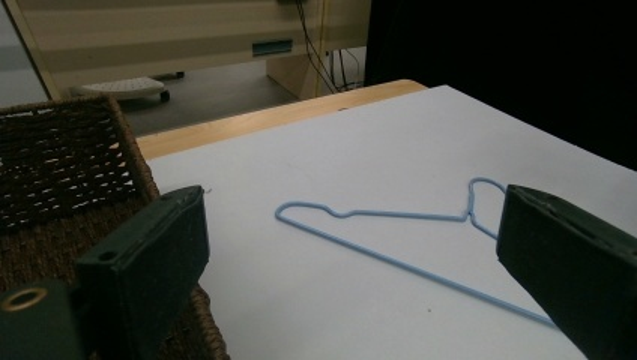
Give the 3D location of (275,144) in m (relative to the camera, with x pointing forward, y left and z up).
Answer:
(0.463, 0.061, 0.050)

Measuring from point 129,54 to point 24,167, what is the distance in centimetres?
113.0

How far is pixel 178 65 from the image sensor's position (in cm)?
133.5

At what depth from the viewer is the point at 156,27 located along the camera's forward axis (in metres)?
1.22

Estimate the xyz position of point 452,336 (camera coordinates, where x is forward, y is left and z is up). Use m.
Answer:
(0.265, -0.110, -0.128)

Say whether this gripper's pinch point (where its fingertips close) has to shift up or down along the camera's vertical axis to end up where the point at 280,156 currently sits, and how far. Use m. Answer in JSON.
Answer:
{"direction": "up", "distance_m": 0.039}

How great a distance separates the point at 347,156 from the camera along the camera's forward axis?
1.497 ft

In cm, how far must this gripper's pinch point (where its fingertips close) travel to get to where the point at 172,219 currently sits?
5.8

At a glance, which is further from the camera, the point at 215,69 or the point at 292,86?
the point at 215,69

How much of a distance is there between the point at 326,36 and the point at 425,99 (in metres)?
1.16

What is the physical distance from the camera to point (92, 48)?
1.13 metres

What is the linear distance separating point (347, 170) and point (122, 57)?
1174 mm

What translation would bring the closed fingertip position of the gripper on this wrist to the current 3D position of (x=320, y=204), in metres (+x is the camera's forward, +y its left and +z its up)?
(0.260, 0.007, -0.021)

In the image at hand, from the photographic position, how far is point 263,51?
1520 mm

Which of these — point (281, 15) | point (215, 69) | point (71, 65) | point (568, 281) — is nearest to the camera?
point (568, 281)

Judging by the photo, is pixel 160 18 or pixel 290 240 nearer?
pixel 290 240

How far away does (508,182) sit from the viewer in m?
0.44

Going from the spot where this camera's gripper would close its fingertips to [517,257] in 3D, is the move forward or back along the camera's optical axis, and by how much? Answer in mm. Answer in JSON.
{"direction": "back", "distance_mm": 28}

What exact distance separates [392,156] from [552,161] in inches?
9.81

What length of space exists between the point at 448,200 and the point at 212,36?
1284mm

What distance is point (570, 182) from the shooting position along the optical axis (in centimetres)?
45.2

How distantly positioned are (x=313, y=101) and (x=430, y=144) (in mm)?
241

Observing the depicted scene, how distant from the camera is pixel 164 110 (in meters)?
1.64

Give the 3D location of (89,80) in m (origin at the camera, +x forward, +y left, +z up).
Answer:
(1.178, 0.836, 0.365)

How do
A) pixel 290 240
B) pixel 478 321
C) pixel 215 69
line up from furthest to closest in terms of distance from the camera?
pixel 215 69, pixel 290 240, pixel 478 321

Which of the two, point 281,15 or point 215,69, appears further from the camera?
point 215,69

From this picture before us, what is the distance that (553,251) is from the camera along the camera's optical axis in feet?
0.24
